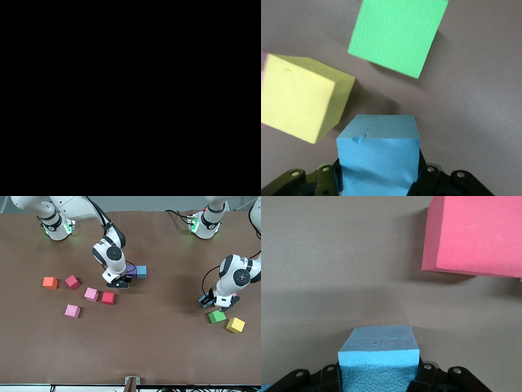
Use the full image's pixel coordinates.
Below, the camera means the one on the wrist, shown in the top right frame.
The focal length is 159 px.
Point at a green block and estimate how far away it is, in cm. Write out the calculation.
Pixel: (398, 35)
Edge pixels: (358, 12), (433, 39)
Apparent size = √((433 − 358)² + (39 − 12)²) = 80 px
Real size ≈ 5.9 cm
Depth = focal length × real size / apparent size = 159 × 5.9 / 80 = 11.7 cm
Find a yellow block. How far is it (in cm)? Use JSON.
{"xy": [302, 96], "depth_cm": 13.5}
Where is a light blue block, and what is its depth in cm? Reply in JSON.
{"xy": [377, 157], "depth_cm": 11.3}
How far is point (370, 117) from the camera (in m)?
0.16
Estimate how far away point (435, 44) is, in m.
0.18
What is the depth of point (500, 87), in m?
0.18
